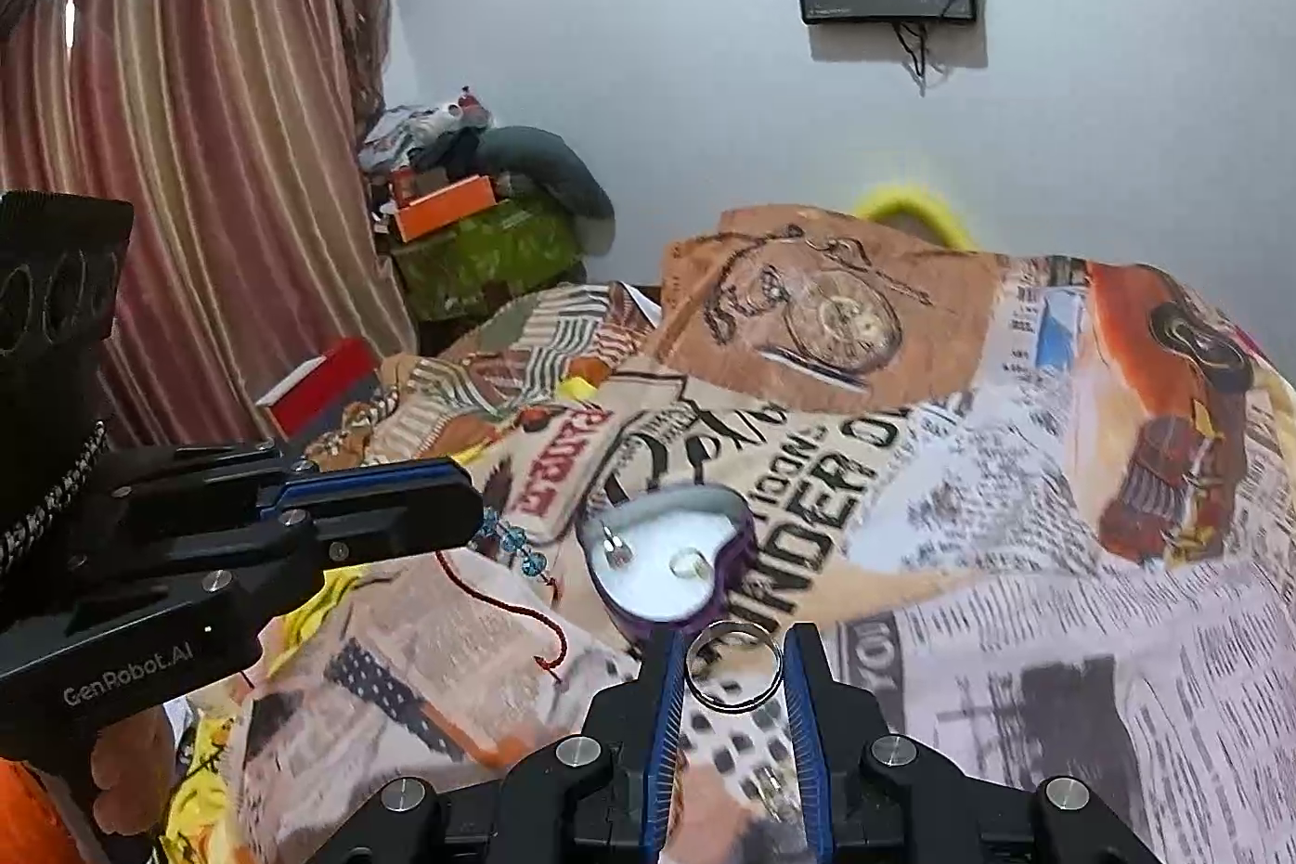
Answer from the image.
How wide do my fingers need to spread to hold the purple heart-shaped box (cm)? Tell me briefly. My estimate is 9.5 centimetres.
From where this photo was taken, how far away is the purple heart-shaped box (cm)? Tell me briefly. 31.8 centimetres, roughly.
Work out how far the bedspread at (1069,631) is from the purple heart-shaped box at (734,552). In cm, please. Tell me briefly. ~18.4 centimetres
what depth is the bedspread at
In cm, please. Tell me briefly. Maybe 23.9 centimetres.
